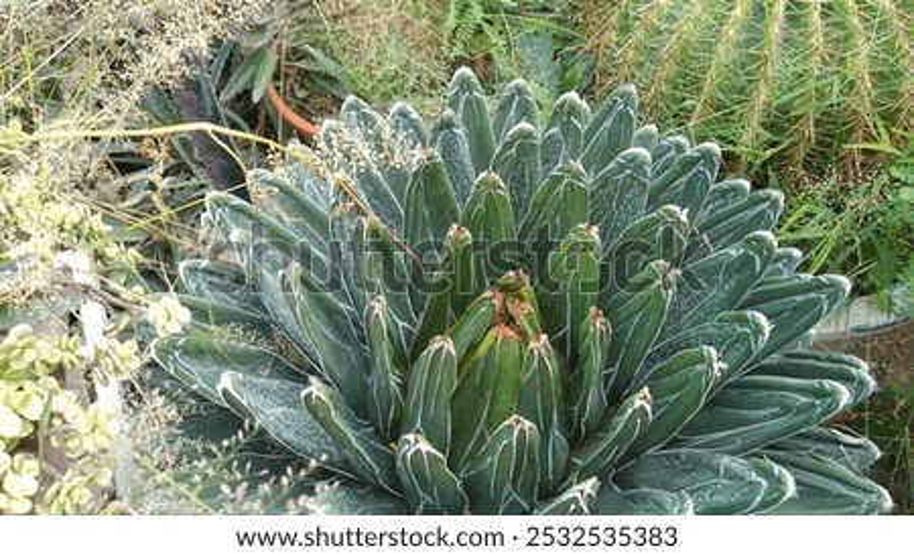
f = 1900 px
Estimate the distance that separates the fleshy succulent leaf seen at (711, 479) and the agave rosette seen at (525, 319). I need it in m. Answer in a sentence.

Measured point to point, the fleshy succulent leaf seen at (711, 479) and the agave rosette seen at (525, 319) are 0.17m apart.

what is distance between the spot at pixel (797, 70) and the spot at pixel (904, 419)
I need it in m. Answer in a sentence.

Measured in 3D, the distance from the spot at pixel (797, 70) to the spot at pixel (904, 419) is 0.36m.

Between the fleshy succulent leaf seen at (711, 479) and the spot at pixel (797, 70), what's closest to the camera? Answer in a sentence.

Weighing the fleshy succulent leaf seen at (711, 479) against the spot at pixel (797, 70) for camera distance, the nearer is the fleshy succulent leaf seen at (711, 479).

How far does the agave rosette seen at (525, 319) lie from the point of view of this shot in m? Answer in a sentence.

From where the picture was taken, the agave rosette seen at (525, 319) is about 1.26m away.

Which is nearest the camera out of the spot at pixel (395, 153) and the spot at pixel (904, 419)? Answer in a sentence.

Of the spot at pixel (395, 153) and the spot at pixel (904, 419), nearest the camera position is the spot at pixel (395, 153).

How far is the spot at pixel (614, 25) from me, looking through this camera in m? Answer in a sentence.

The estimated depth of the spot at pixel (614, 25) from the camera is 1.79m.

